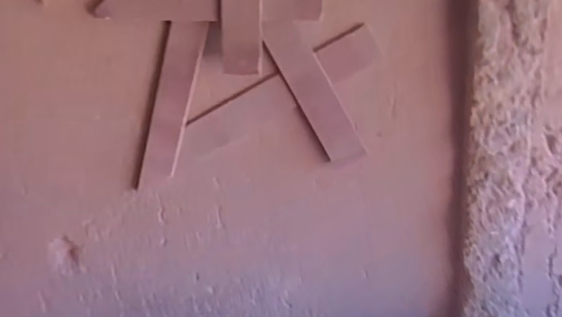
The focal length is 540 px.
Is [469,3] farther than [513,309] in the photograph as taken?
No

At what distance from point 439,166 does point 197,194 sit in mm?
439

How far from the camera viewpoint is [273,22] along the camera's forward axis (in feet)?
2.810

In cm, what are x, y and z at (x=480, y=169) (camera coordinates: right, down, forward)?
(34.1, 1.8, 92.1)

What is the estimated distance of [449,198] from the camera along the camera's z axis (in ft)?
3.186

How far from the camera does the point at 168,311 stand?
1092mm

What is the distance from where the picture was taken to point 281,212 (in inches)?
39.73

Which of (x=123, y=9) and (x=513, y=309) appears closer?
(x=123, y=9)

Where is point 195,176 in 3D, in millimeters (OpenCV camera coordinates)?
(-155, 32, 975)

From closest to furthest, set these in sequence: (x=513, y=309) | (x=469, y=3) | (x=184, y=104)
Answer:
(x=469, y=3) → (x=184, y=104) → (x=513, y=309)

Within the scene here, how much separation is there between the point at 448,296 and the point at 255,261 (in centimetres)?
37.6

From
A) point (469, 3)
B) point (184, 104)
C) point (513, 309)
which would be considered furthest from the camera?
point (513, 309)

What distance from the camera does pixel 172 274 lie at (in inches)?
41.91

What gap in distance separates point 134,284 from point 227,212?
0.250 meters

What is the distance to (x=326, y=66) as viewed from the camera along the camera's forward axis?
0.898m

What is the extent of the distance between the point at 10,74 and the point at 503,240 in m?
0.909

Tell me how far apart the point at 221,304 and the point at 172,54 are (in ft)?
1.663

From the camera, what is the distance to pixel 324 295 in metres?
1.066

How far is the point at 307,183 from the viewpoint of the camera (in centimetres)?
98.3

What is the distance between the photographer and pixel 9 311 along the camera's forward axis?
3.594 feet

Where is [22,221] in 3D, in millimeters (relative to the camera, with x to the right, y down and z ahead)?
(-491, 120, 1025)

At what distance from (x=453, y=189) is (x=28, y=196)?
782 millimetres

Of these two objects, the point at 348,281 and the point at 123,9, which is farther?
the point at 348,281
